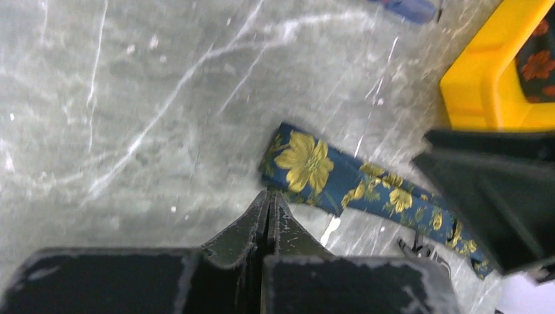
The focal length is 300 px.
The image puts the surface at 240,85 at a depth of 20.6 centimetres.
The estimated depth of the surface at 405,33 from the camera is 28.8 centimetres.
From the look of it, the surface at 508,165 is 15.8 centimetres from the camera.
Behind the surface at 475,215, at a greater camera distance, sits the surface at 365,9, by 8.1 centimetres.
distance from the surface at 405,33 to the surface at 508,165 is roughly 18.0 centimetres
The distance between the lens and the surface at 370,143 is 29.1 centimetres.
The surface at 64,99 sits 15.5 centimetres from the camera.
